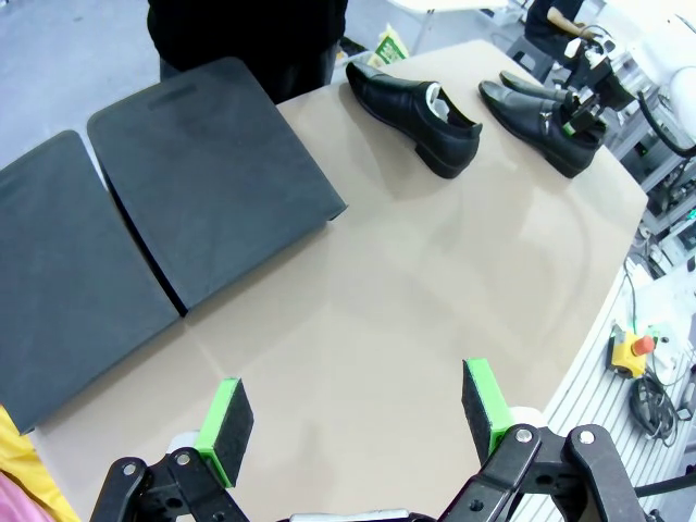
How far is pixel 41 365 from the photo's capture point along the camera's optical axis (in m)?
0.280

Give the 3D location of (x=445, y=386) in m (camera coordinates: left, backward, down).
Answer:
(-0.115, -0.450, 0.142)

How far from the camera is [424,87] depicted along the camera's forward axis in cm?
53.7

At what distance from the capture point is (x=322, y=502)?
36.0 centimetres

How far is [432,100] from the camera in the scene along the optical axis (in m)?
0.538

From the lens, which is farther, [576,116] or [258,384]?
[576,116]

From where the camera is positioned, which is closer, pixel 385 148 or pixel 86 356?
pixel 86 356

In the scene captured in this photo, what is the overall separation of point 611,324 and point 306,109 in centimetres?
77.0

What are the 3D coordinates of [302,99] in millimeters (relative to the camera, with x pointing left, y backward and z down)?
(75, -598, -274)

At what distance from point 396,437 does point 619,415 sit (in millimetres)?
577

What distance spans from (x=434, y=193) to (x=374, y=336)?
9.83 inches

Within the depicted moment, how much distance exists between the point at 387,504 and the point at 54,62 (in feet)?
8.762

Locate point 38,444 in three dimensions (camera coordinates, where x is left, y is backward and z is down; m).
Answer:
(0.337, -0.300, 0.191)

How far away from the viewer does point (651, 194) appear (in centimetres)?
211.1

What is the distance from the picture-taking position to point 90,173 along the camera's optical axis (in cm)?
33.7

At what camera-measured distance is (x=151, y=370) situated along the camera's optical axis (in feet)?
1.233

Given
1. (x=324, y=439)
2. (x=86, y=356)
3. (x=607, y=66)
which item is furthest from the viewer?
(x=607, y=66)

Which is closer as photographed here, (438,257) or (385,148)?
(438,257)

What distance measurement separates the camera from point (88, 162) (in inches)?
13.30

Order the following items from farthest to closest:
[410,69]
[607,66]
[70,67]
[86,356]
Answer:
[70,67]
[410,69]
[607,66]
[86,356]

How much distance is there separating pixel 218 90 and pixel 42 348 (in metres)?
0.341

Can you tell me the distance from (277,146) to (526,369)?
16.89 inches

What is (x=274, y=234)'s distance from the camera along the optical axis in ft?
1.337
